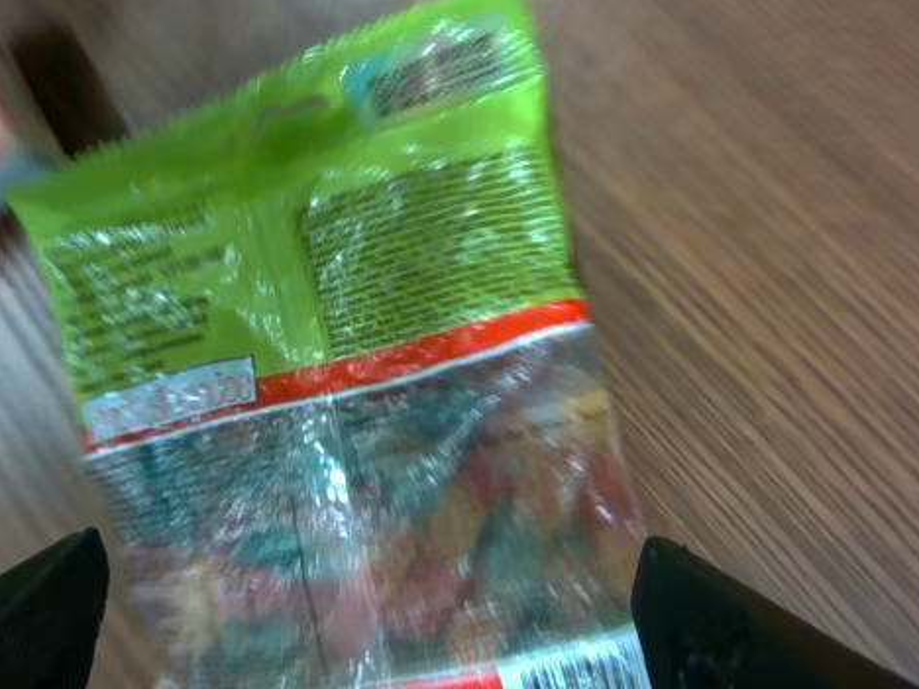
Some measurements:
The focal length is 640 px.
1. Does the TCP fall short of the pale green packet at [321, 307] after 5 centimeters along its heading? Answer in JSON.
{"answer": true}
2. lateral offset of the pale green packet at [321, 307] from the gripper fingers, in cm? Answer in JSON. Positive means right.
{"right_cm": -1.2}
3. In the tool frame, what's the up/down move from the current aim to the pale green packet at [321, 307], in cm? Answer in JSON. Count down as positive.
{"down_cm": -1.2}
